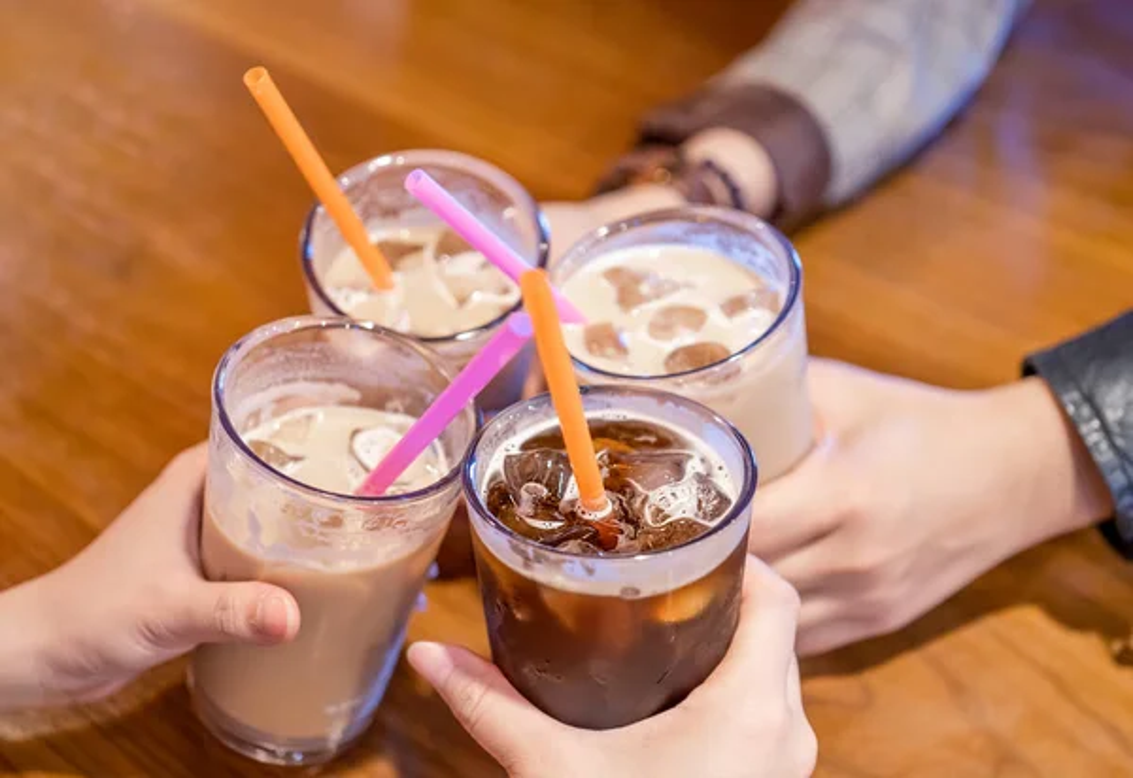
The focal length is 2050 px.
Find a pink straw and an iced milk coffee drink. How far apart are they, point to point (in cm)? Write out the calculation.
Pink straw: at (448, 405), depth ≈ 59.0 cm
Iced milk coffee drink: at (320, 525), depth ≈ 59.9 cm
Offset in the image plane ≈ 5.2 cm
Depth offset = 59.9 − 59.0 = 0.9 cm
Distance = √(offset in the image plane² + depth offset²) = √(5.2² + 0.9²) = 5.3 cm
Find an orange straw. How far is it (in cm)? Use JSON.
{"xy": [563, 389], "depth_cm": 55.7}
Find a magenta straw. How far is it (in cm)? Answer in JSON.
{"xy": [480, 235], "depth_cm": 60.2}
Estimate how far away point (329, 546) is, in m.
0.604
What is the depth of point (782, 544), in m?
0.671
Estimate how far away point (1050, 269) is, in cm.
85.0
